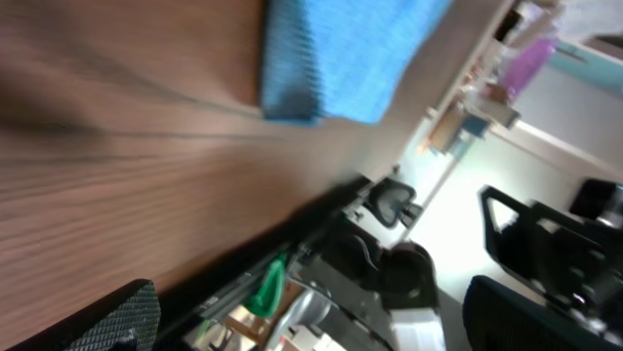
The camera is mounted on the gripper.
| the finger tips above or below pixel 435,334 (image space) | Above |
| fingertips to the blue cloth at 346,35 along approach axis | 160 mm |
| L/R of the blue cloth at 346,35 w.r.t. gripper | Right |
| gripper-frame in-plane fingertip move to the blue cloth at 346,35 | 27 mm right, 59 mm up |
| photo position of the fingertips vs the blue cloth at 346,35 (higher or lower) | Lower |
